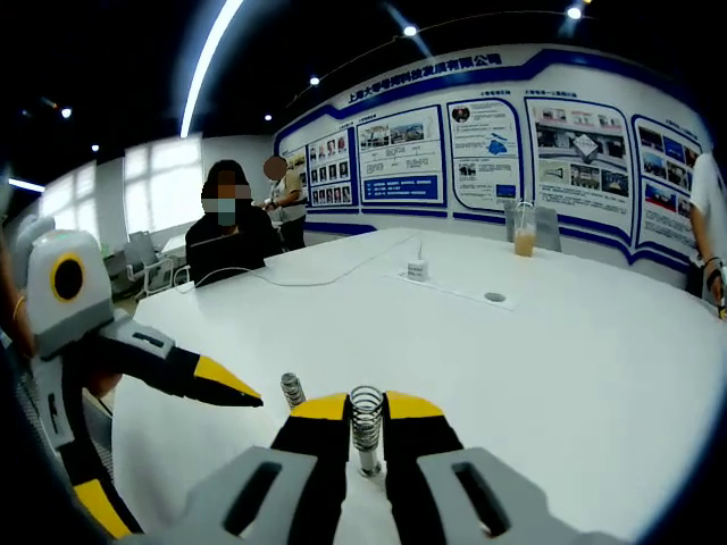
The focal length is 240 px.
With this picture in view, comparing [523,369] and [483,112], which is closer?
[523,369]

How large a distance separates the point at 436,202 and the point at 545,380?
2283 millimetres

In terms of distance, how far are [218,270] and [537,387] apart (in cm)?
71.8

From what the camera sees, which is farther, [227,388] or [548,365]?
[548,365]

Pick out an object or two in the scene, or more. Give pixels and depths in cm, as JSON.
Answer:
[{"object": "small coiled steel spring", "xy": [364, 429], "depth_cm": 10.6}]

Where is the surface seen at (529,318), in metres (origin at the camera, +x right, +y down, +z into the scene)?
(0.260, 0.060, 0.316)

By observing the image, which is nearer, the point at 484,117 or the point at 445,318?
the point at 445,318

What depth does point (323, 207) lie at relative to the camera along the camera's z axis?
11.646ft

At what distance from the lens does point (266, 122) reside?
378.7 cm

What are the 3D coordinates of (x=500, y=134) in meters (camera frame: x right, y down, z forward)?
(1.130, -1.245, 1.520)

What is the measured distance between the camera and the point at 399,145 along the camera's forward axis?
2271 mm

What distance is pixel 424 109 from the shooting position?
190.0cm

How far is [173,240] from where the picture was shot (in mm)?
2268

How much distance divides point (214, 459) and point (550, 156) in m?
2.272

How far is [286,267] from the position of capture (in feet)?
2.127

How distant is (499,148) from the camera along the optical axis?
5.188 feet

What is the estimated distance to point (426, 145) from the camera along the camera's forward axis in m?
2.057

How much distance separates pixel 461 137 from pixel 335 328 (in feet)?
7.191
